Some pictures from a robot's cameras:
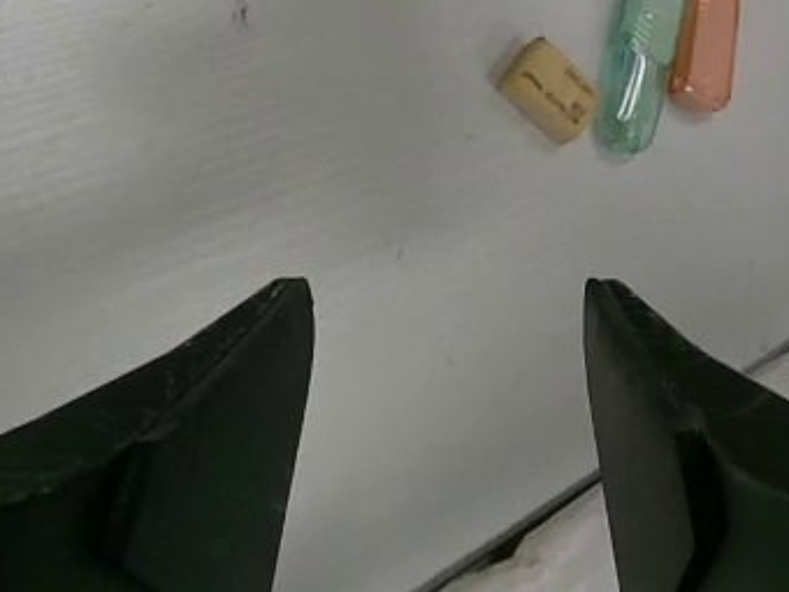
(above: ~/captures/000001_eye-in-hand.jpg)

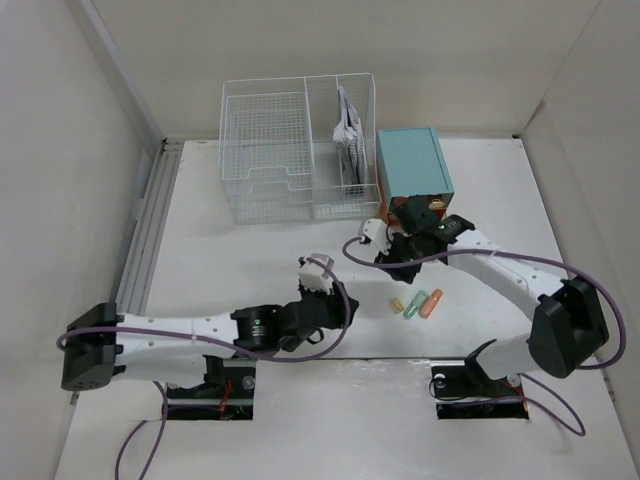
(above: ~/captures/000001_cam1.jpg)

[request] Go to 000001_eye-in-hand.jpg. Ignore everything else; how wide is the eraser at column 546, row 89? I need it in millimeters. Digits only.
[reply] 25
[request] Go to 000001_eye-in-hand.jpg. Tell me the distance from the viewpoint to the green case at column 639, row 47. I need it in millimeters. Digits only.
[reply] 337
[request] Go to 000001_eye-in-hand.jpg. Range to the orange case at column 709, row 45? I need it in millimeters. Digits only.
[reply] 352
